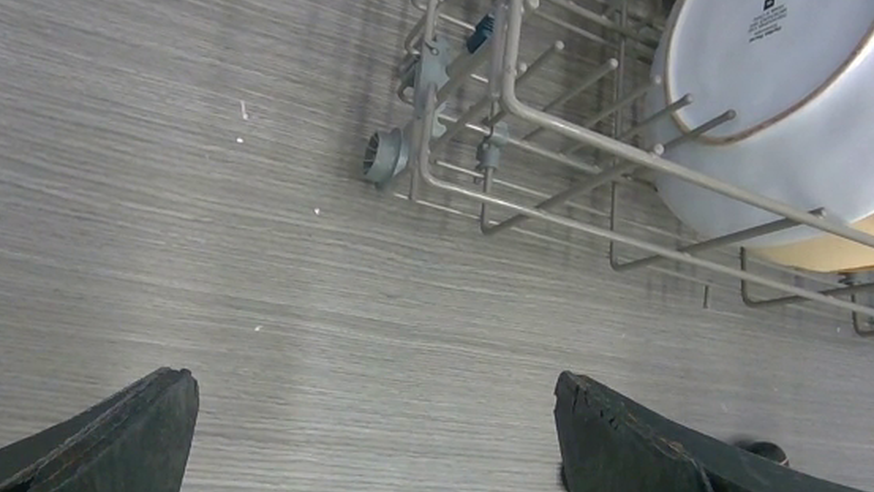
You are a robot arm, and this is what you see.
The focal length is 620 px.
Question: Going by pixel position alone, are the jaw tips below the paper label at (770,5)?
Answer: Yes.

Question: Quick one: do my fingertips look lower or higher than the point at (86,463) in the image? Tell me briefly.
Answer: The fingertips are higher in the image.

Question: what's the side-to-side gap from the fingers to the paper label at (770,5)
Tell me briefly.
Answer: Close to 7.3 inches right.

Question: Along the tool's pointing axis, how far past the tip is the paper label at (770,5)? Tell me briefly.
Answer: 8.3 inches forward.

